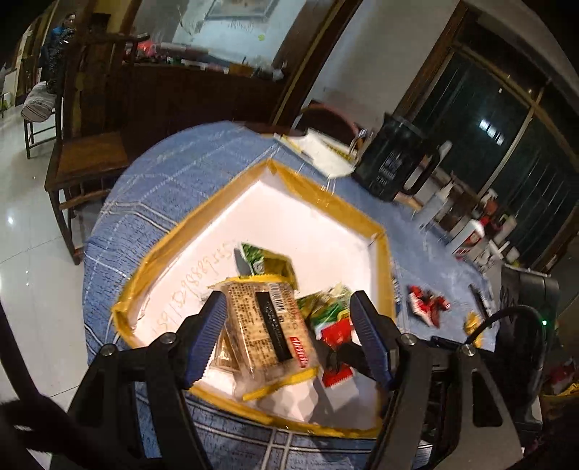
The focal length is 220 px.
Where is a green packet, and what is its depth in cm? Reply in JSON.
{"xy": [262, 261], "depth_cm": 20.8}
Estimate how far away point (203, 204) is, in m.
0.200
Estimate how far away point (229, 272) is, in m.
0.210
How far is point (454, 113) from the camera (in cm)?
115.5
